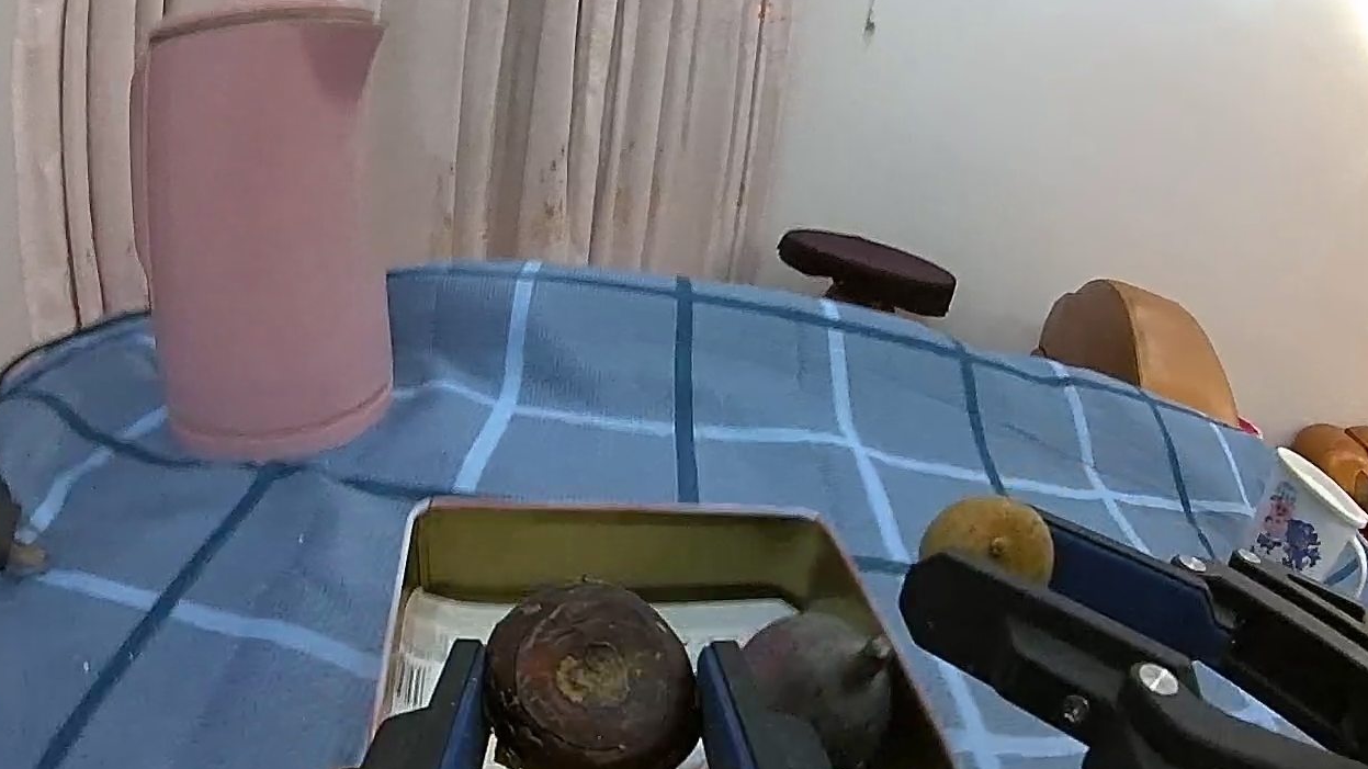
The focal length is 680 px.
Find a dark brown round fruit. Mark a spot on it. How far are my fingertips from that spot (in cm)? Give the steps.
Where the fingertips would meet: pixel (587, 662), depth ≈ 13.1 cm
Dark brown round fruit: pixel (589, 702), depth ≈ 10.3 cm
Forward = object depth − fingertip depth = 10.3 − 13.1 = -2.8 cm
Right of the fingertips ≈ 0.0 cm
Down from the fingertips ≈ -0.1 cm
Straight-line distance = √(forward² + right² + down²) = √((-2.8)² + 0.0² + (-0.1)²) = 2.8 cm
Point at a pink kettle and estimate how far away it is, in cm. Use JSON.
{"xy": [260, 225], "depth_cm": 26.2}
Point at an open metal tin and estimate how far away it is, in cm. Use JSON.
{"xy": [617, 540], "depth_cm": 23.7}
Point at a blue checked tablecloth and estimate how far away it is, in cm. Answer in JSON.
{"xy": [803, 411], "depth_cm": 39.4}
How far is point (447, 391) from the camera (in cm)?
38.8
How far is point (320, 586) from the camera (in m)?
0.241
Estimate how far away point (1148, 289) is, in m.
1.767
